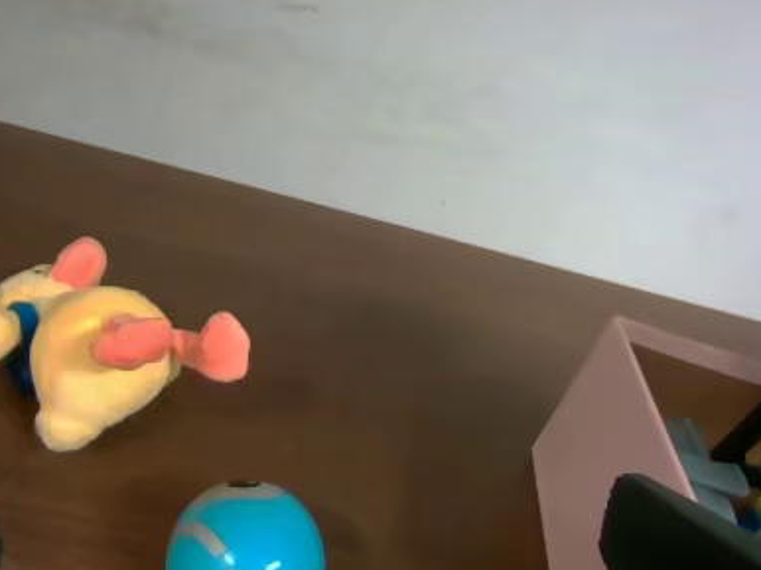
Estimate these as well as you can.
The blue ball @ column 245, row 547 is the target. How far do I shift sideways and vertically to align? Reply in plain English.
0.8 inches left and 4.0 inches down to line up with the blue ball @ column 245, row 547.
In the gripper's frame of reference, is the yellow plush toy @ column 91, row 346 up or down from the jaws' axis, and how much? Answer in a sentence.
The up/down offset of the yellow plush toy @ column 91, row 346 from the tool axis, in gripper coordinates, is 2.4 inches down.
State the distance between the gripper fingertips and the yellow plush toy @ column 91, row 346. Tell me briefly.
Around 7.1 inches to the yellow plush toy @ column 91, row 346.
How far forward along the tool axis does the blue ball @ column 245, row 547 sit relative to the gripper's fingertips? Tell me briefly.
3.3 inches along the approach axis.
